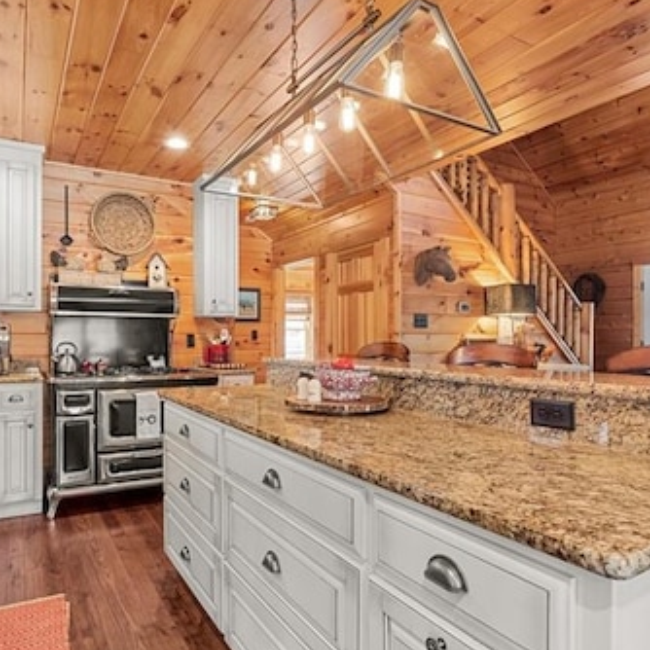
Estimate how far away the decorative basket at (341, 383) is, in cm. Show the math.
Edge pixels: (316, 376), (376, 380)
Real span ≈ 24.5 cm
Span in the image = √((376 − 316)² + (380 − 376)²) = 60 px
Focal length ≈ 520 px
Distance = focal length × real span ÷ span in the image = 520 × 24.5 ÷ 60 = 212.3 cm
